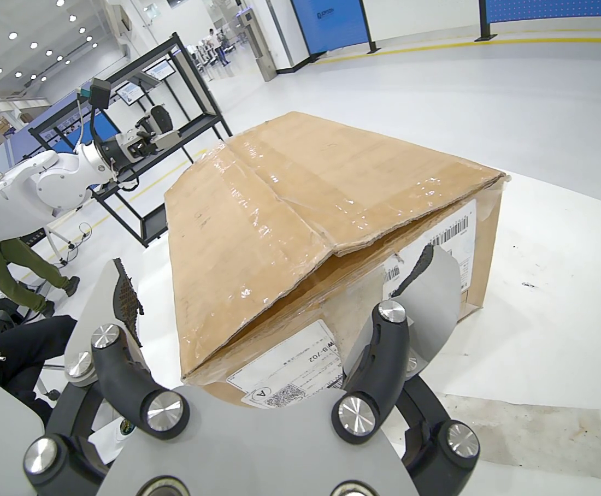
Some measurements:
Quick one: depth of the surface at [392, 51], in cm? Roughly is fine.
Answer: In this image, the depth of the surface at [392, 51] is roughly 292 cm.
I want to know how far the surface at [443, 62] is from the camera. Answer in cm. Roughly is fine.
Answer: The range from the camera to the surface at [443, 62] is 221 cm.
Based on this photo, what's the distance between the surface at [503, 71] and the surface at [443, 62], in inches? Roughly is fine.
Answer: The actual distance between the surface at [503, 71] and the surface at [443, 62] is close to 24 in.
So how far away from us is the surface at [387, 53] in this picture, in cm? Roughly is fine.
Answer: The range from the camera to the surface at [387, 53] is 291 cm.
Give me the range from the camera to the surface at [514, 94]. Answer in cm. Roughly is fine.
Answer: The surface at [514, 94] sits 154 cm from the camera.
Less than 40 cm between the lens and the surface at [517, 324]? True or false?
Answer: true
